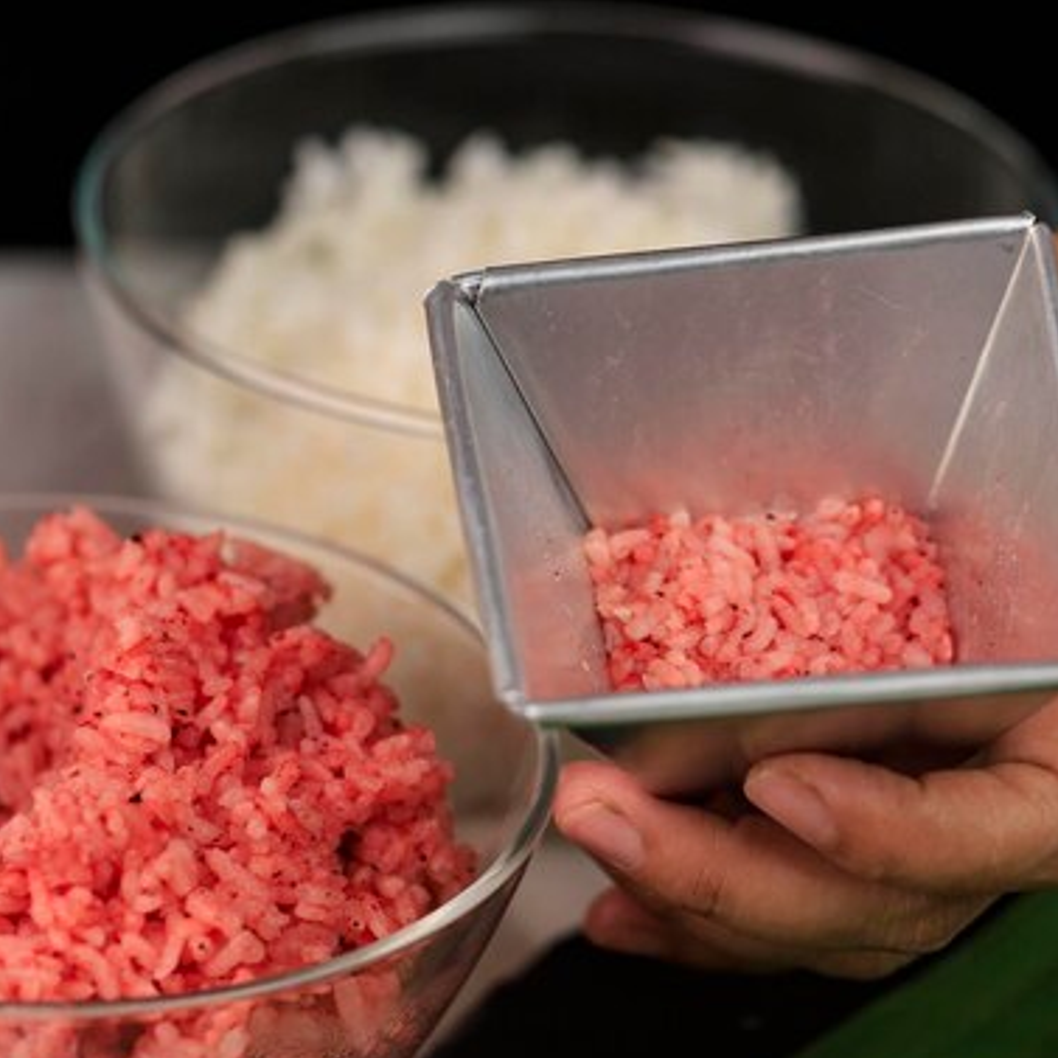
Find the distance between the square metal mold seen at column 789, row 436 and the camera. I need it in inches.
It's 19.4 in away.
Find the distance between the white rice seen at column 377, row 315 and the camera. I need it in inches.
It's 24.6 in away.
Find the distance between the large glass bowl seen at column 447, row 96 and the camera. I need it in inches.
It's 27.4 in away.
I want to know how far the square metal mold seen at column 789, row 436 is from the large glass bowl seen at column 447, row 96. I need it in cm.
Approximately 21.9 cm.
